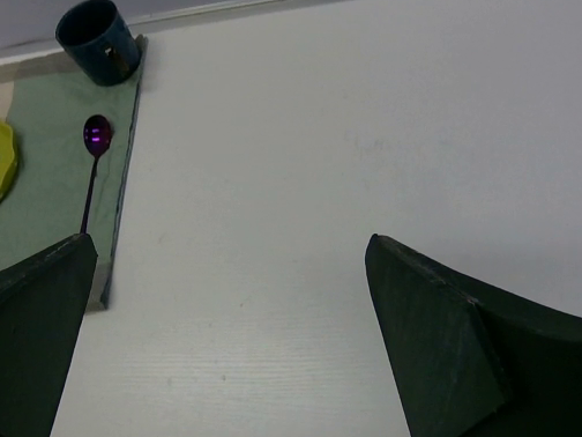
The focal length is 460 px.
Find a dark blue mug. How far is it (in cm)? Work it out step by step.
Location: (104, 47)
Edges: (75, 6), (124, 80)
Span in pixels = √((124 − 75)² + (80 − 6)²) = 89 px
Actual span ≈ 11.7 cm
Distance from the camera = focal length × actual span ÷ span in pixels = 460 × 11.7 ÷ 89 = 60.5 cm
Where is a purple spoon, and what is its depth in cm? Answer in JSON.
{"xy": [98, 132], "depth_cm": 57.9}
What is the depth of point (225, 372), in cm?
41.2
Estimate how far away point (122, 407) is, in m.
0.420
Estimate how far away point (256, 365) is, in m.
0.408
